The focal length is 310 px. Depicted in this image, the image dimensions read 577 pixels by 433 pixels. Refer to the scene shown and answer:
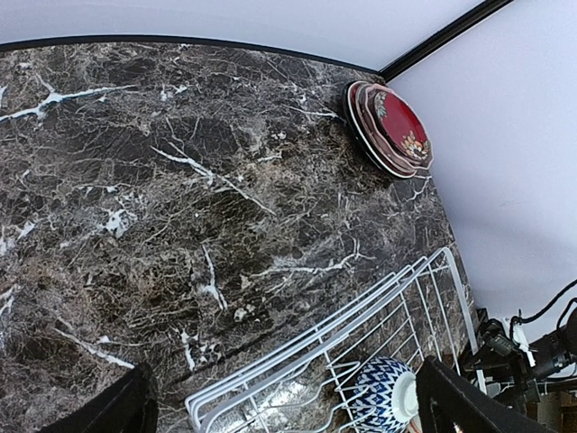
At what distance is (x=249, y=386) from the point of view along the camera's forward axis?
0.29m

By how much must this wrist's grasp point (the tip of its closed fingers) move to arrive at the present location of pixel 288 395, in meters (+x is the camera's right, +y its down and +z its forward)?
(0.007, 0.151, 0.226)

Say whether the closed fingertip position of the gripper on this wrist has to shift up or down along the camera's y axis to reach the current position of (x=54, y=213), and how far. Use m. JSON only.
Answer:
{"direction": "up", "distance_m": 0.058}

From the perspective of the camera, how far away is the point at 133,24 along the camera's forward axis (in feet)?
1.10

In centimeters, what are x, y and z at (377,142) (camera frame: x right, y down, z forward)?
(16.4, -12.9, 50.1)

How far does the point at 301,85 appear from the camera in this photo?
0.51 metres

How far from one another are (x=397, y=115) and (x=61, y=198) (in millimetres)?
578

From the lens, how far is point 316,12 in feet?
1.52

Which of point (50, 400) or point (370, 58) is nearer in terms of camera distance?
point (50, 400)

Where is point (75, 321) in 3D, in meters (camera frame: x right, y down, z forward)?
(-0.182, 0.092, 0.222)

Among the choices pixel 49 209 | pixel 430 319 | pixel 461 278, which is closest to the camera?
pixel 49 209

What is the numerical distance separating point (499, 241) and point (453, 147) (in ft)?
0.91

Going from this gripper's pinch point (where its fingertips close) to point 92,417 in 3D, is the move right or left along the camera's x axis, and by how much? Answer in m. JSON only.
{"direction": "left", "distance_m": 0.050}

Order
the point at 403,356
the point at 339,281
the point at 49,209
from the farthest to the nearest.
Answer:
the point at 403,356 → the point at 339,281 → the point at 49,209

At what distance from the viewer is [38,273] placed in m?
0.21

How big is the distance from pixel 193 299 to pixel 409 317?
1.244 ft

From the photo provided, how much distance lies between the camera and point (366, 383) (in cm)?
33.6

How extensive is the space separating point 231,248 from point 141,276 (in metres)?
0.10

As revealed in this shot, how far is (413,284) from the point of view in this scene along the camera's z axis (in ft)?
1.72

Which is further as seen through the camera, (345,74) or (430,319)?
(345,74)

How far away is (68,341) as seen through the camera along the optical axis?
0.21 meters

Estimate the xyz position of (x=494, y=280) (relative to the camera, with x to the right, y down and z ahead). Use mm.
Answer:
(579, 168, 691)

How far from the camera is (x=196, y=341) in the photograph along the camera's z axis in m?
0.28

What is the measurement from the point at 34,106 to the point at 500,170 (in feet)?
2.95

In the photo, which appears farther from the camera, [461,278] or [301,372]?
[461,278]

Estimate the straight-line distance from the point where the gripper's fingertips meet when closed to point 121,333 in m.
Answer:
0.22

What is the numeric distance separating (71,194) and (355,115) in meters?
0.44
